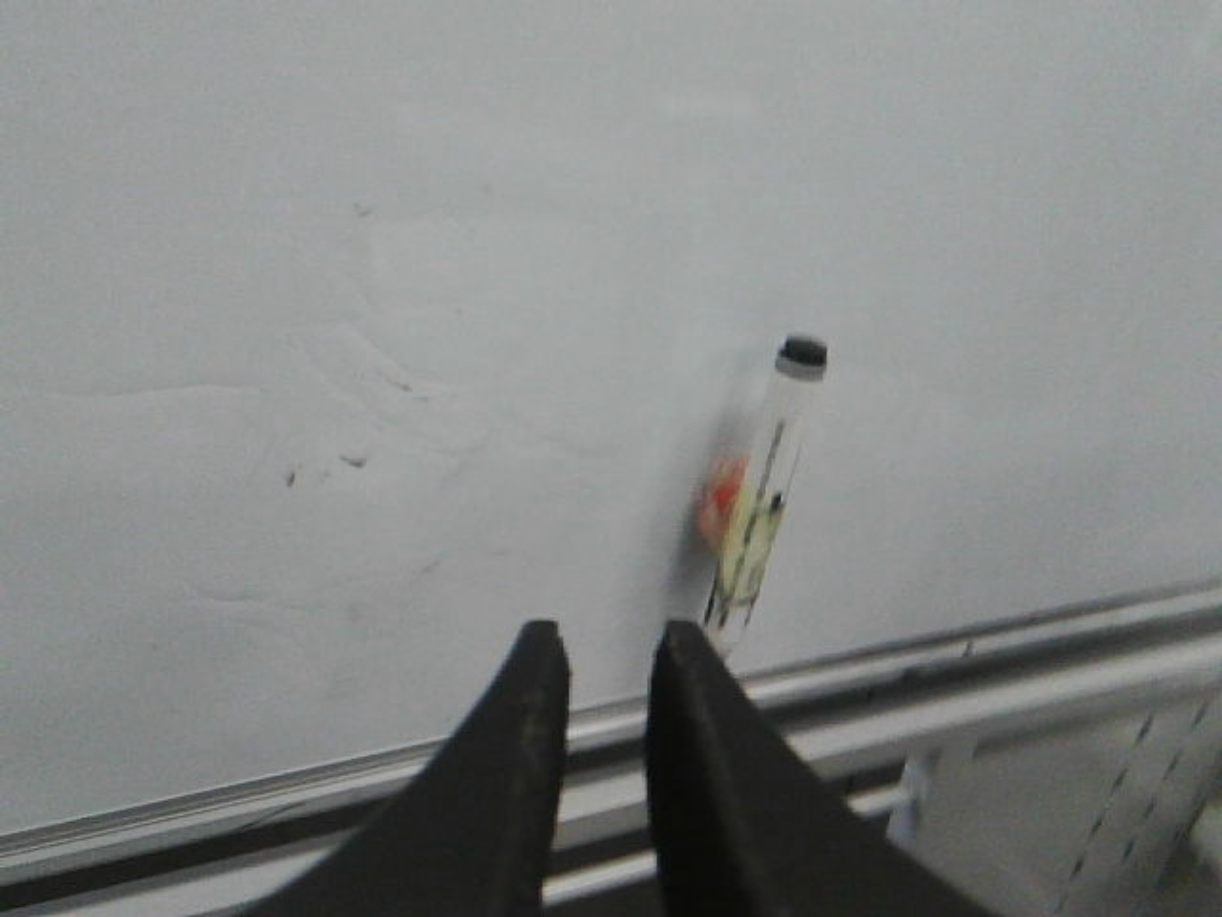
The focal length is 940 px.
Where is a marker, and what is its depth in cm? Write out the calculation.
Pixel: (760, 497)
Opposite edges: (740, 488), (785, 501)
Apparent size = sqrt((785 - 740)^2 + (501 - 488)^2) = 47 px
Real size: about 1.5 cm
Distance from the camera = focal length * real size / apparent size = 940 * 1.5 / 47 = 30.0 cm
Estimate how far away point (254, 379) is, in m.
0.241
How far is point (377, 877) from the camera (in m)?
0.064
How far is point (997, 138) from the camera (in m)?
0.281
